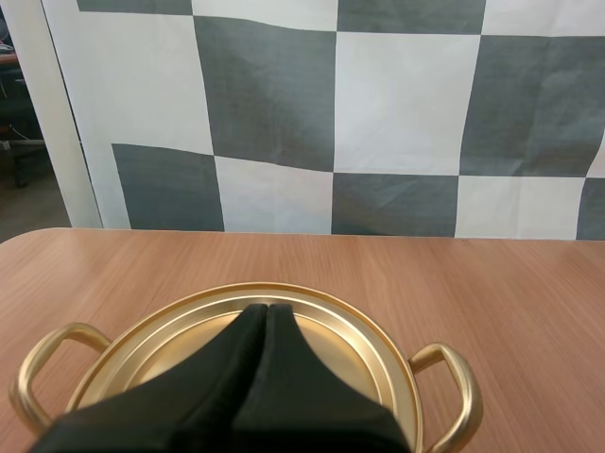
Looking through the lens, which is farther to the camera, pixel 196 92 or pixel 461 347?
pixel 196 92

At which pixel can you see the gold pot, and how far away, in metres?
(363,329), 0.228 metres

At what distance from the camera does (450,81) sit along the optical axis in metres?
0.414

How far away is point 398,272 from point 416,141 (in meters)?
0.159

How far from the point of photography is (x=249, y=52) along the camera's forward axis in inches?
15.99

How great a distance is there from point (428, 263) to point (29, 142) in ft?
10.871

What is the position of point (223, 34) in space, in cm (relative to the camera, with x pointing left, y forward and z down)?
(9.4, 39.9, -21.0)

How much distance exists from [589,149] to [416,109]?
0.698 feet

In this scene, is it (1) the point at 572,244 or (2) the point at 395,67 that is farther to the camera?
(1) the point at 572,244

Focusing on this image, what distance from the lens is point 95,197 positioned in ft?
1.772

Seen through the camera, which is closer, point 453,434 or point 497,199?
point 453,434

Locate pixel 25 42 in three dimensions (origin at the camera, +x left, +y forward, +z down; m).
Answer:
(0.332, 0.426, -0.214)

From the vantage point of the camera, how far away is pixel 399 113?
1.398 ft

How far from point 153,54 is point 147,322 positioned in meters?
0.332

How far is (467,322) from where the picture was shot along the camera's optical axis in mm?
332

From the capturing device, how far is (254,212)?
0.492 meters

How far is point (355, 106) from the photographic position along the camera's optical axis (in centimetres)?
42.4

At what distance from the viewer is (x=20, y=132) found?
8.536ft
